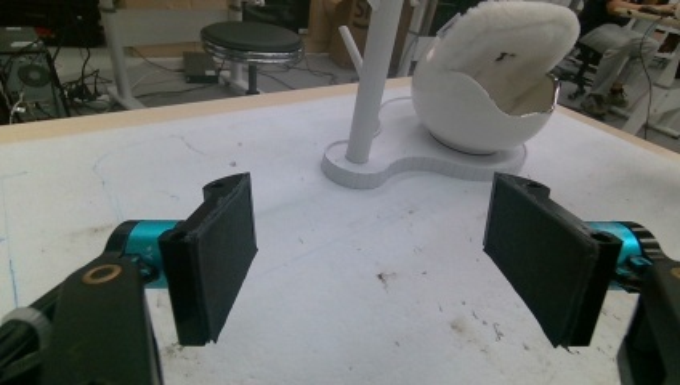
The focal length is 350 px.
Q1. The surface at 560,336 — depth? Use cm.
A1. 7.6 centimetres

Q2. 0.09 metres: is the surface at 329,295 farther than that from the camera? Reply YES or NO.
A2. YES

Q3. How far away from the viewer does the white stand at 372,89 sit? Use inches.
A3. 10.5 inches

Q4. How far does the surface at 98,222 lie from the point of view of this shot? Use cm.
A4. 21.9 centimetres

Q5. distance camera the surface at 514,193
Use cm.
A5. 9.4 centimetres

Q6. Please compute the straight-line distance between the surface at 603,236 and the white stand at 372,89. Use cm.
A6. 21.7 centimetres

